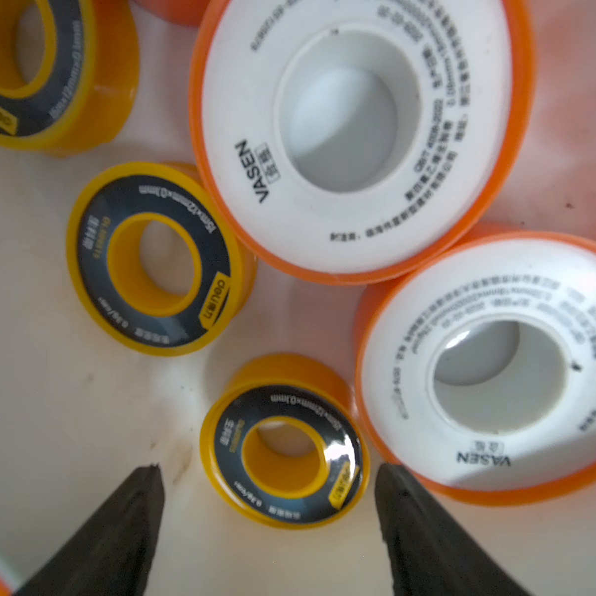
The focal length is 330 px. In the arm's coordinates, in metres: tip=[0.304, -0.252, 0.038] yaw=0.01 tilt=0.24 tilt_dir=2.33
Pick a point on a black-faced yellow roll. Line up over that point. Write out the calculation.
Black-faced yellow roll: at (163, 324)
Spot straight below the gripper: (289, 427)
Gap right in the picture ≈ -0.039 m
Gap up in the picture ≈ 0.038 m
Picture right, in the arm's axes = (cos(yaw), sin(yaw)) = (cos(0.01), sin(0.01)) = (1.000, 0.010)
Picture up, in the arm's axes = (-sin(yaw), cos(yaw)) = (-0.010, 1.000)
Move = gap right × picture right + gap up × picture up = -0.039 × (1.000, 0.010) + 0.038 × (-0.010, 1.000) = (-0.039, 0.038) m
Target = tip + move = (0.304, -0.252) + (-0.039, 0.038) = (0.265, -0.214) m
Length of the move = √((-0.039)² + 0.038²) = 0.054 m
Already lined up (within 0.02 m)? 0.054 ≥ 0.02, so no
